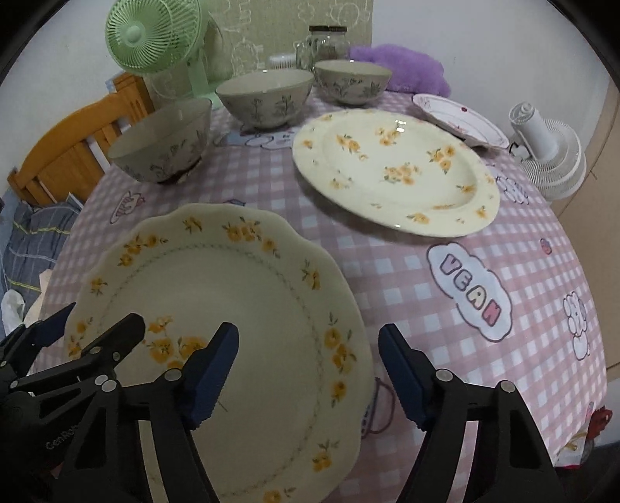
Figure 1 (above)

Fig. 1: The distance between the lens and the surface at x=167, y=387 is 6.2 cm.
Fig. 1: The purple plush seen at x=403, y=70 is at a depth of 33.2 cm.
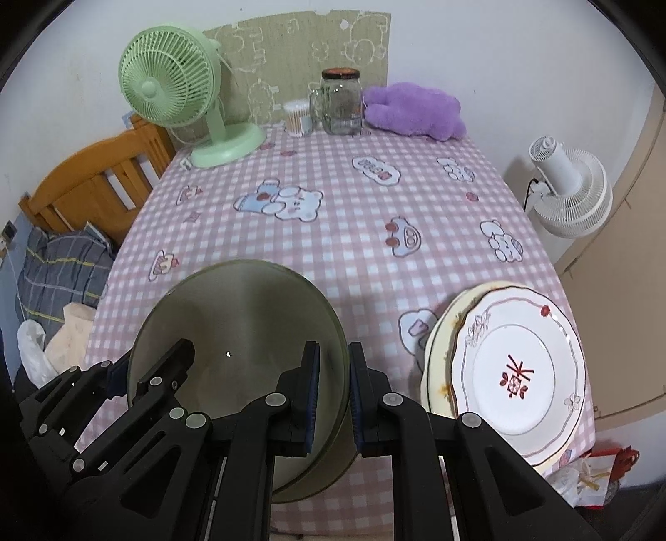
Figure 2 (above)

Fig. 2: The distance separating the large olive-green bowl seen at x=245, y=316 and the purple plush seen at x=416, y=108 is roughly 51.2 cm.
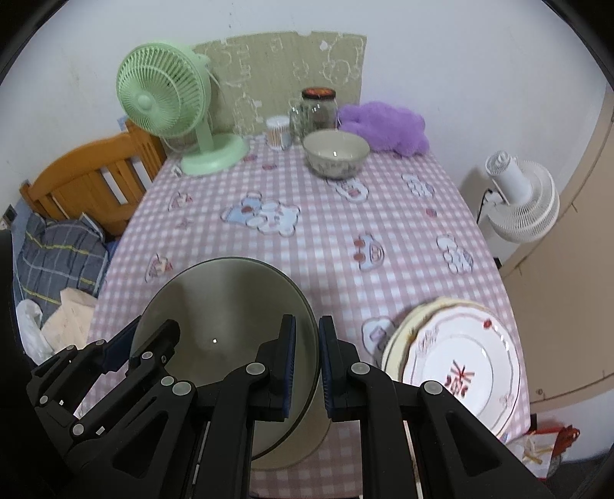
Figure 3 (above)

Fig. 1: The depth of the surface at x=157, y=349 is 13.1 cm.
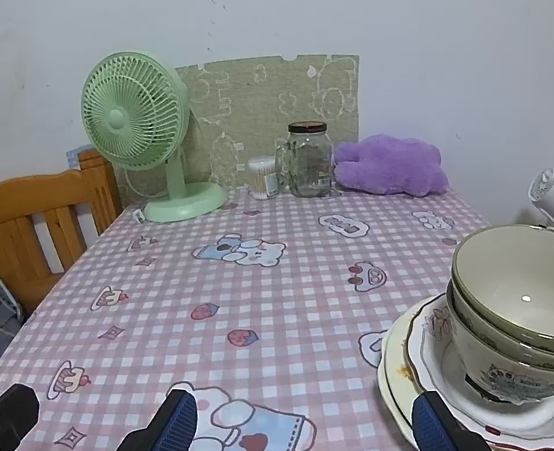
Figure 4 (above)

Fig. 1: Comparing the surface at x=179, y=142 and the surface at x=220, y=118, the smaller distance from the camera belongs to the surface at x=179, y=142.
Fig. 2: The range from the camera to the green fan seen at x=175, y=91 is 24.9 cm.
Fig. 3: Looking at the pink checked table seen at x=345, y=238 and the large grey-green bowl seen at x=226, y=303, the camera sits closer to the large grey-green bowl.
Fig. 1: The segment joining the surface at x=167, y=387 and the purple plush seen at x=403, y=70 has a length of 56.5 cm.
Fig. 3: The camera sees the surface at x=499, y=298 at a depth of 29.1 cm.
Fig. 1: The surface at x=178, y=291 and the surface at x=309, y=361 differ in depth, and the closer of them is the surface at x=309, y=361.
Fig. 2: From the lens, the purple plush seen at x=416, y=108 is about 41.0 cm away.
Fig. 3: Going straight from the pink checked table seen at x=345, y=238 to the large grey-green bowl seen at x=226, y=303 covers 23.9 cm.
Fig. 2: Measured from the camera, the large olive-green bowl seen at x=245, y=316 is 15.0 cm away.
